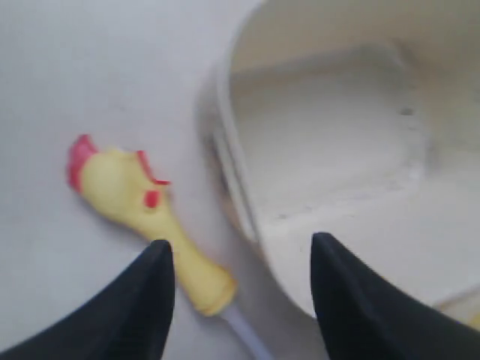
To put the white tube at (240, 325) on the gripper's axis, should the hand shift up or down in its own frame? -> In the gripper's own frame, pointing straight at the white tube at (240, 325) requires the gripper to move down.
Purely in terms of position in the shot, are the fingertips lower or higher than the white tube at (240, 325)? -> The fingertips are higher in the shot.
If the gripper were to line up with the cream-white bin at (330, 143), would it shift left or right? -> Pretty sure it's right.
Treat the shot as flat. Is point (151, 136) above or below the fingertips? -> Point (151, 136) appears above the fingertips in the shot.
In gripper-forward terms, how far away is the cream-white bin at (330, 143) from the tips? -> Around 9.8 inches forward.
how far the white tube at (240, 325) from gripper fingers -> Estimated at 10.4 inches.
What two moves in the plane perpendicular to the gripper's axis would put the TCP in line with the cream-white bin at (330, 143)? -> The gripper should go 3.6 inches right and 1.4 inches down.
